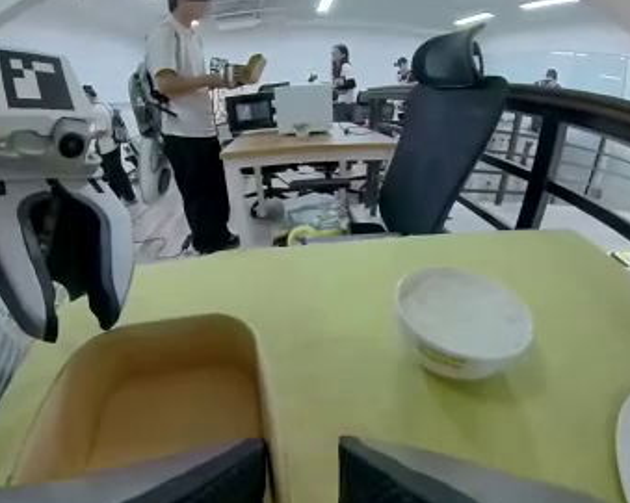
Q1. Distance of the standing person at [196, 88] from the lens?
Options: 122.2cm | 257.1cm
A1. 122.2cm

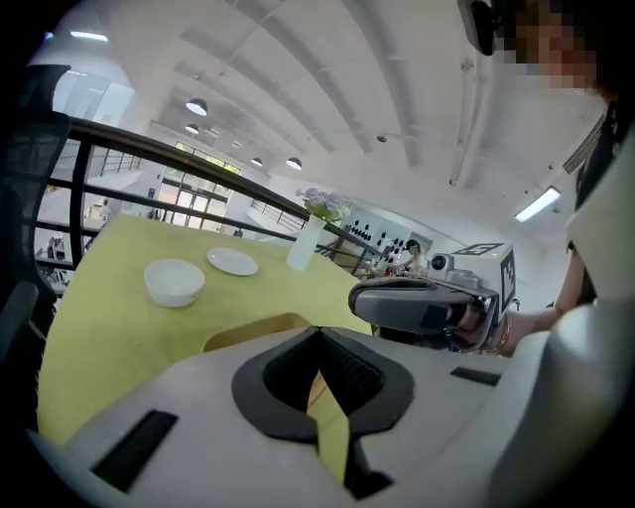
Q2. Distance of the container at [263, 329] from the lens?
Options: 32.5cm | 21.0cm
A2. 21.0cm

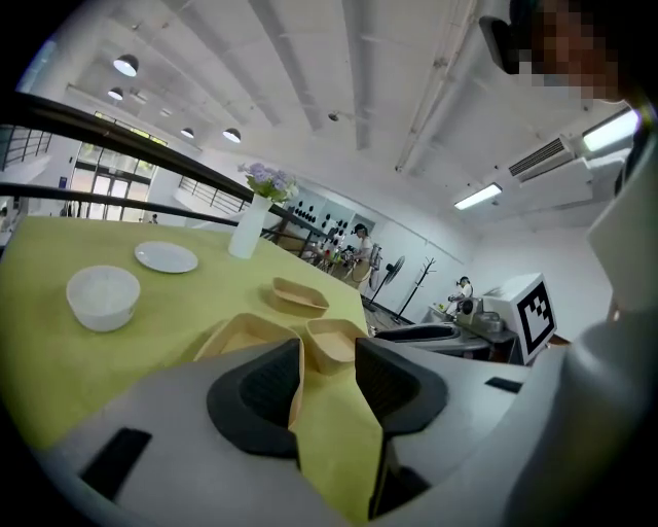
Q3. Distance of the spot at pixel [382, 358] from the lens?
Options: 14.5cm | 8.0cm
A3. 8.0cm

